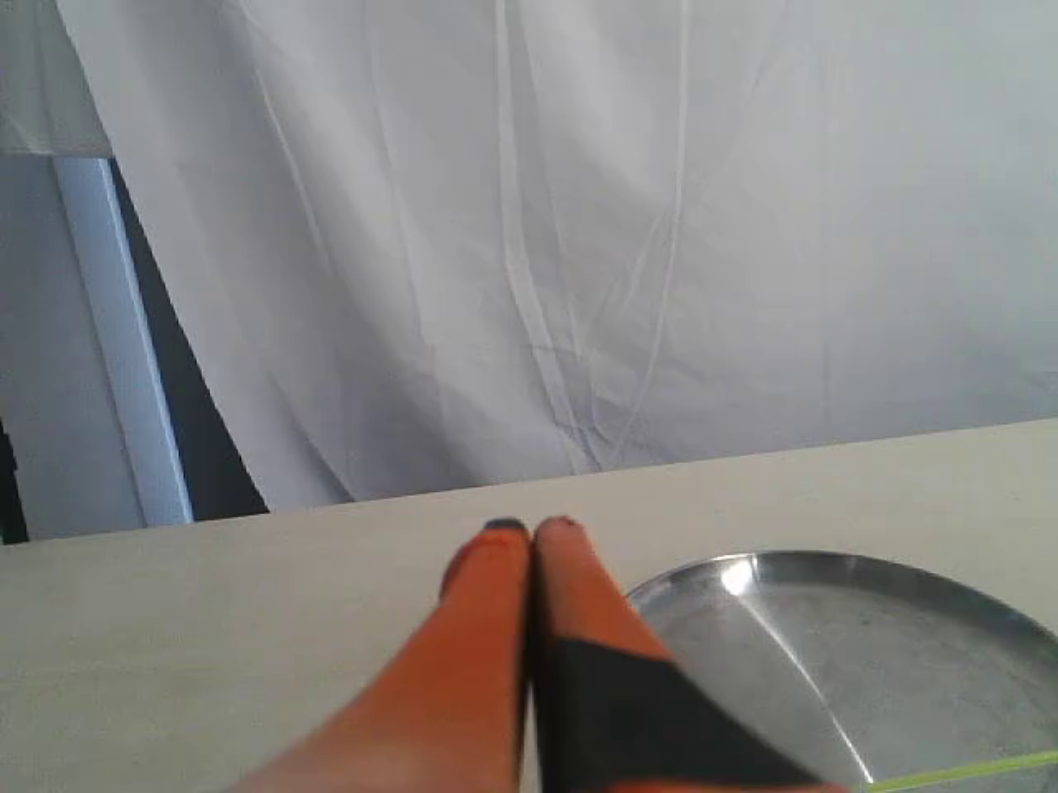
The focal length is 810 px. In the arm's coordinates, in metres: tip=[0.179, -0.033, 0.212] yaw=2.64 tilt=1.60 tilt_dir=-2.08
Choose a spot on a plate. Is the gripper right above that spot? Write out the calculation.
Plate: pixel (794, 567)
Spot straight below the gripper: below the picture
Gap right in the picture ≈ 0.152 m
Gap up in the picture ≈ 0.347 m
Picture right, in the arm's axes = (cos(yaw), sin(yaw)) = (cos(2.64), sin(2.64)) = (-0.877, 0.481)
Picture up, in the arm's axes = (-sin(yaw), cos(yaw)) = (-0.481, -0.877)
Move = gap right · picture right + gap up · picture up = 0.152 · (-0.877, 0.481) + 0.347 · (-0.481, -0.877) = (-0.300, -0.231) m
Target = tip + move = (0.179, -0.033) + (-0.300, -0.231) = (-0.121, -0.264) m
Distance to move = √((-0.300)² + (-0.231)²) = 0.379 m
Lined up (within 0.02 m)? 0.379 ≥ 0.02, so no
